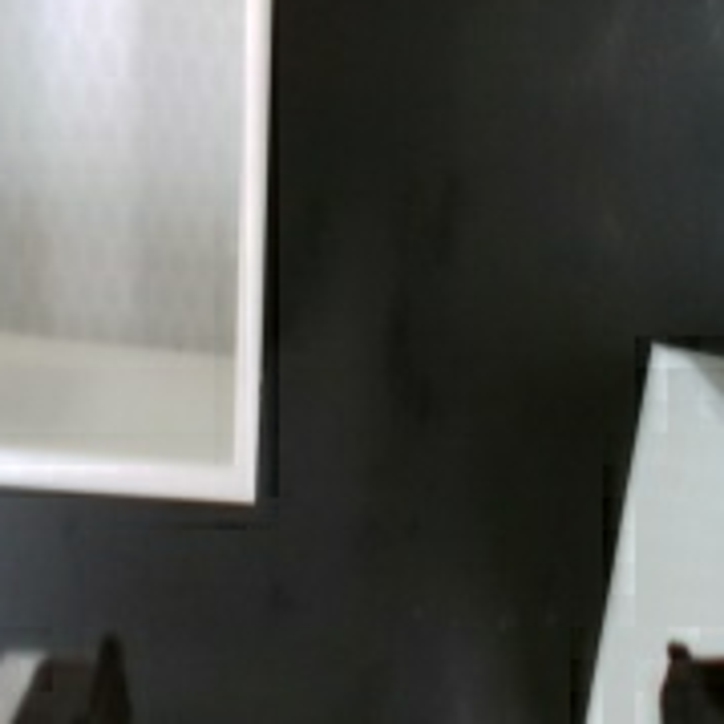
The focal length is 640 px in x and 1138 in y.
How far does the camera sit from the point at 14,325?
0.17 metres

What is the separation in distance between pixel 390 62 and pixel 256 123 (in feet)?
0.17

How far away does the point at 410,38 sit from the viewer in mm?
167

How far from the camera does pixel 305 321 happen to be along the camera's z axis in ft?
0.58

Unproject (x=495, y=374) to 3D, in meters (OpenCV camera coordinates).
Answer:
(0.039, 0.002, 0.188)

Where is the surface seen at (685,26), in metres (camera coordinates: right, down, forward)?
(0.088, -0.051, 0.175)

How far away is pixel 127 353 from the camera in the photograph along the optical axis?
0.17m

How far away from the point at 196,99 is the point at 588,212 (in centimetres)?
10.9

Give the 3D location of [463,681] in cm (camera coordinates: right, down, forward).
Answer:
(3.3, 5.8, 20.8)

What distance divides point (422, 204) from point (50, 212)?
9.7 centimetres

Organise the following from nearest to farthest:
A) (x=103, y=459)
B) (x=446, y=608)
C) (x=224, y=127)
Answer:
(x=103, y=459) < (x=224, y=127) < (x=446, y=608)

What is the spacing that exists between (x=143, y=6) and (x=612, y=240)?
0.13 meters

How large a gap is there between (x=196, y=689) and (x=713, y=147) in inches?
6.94

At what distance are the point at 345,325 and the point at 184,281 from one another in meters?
0.04

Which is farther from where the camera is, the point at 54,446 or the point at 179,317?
the point at 179,317

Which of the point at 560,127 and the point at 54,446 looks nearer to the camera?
the point at 54,446

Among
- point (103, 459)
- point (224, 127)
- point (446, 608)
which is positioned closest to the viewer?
point (103, 459)

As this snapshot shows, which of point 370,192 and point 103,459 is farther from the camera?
point 370,192

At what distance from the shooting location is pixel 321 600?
0.20m

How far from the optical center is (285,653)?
7.78 inches

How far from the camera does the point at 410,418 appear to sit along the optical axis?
0.19 metres

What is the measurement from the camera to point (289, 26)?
163mm

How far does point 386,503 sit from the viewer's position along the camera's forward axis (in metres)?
0.19
